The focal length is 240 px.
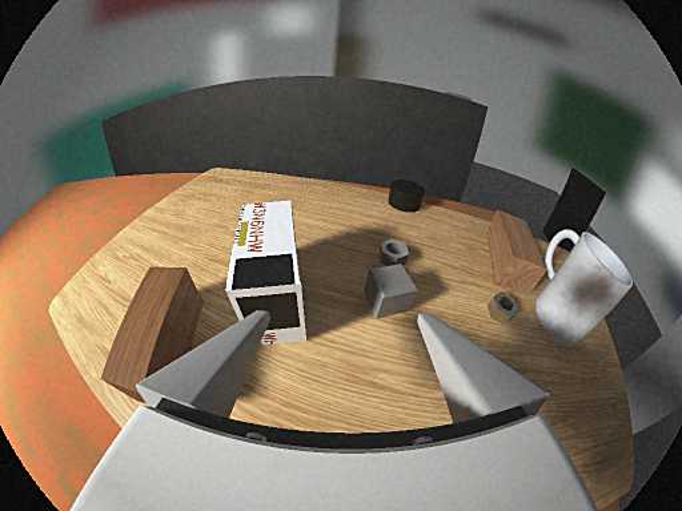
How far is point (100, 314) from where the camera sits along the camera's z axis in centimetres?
14.1

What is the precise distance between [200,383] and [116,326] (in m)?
0.187

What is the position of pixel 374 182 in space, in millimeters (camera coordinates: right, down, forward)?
(105, -225, 706)

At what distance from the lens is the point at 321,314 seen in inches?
6.99

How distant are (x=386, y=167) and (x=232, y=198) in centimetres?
49.9

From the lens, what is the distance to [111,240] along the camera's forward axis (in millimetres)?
221

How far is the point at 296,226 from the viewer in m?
0.261

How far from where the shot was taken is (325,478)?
27 mm

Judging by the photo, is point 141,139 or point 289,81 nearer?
point 289,81

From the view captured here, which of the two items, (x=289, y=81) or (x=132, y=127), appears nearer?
(x=289, y=81)

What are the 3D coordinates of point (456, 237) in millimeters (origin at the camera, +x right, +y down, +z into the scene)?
(143, -22, 270)

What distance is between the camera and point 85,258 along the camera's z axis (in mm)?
191

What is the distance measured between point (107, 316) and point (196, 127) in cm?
76.6

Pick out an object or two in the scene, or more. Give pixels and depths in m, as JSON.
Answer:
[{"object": "cap", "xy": [405, 196], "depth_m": 0.289}, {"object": "mug", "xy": [581, 288], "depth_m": 0.129}, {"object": "box", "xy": [268, 270], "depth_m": 0.122}, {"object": "nut", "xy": [394, 248], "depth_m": 0.233}, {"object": "block", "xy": [153, 329], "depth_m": 0.106}, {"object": "cube", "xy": [389, 290], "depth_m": 0.163}]

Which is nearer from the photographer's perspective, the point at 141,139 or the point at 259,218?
the point at 259,218

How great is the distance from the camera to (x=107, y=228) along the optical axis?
0.798ft

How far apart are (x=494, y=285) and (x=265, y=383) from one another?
230 millimetres

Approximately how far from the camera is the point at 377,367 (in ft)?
0.482
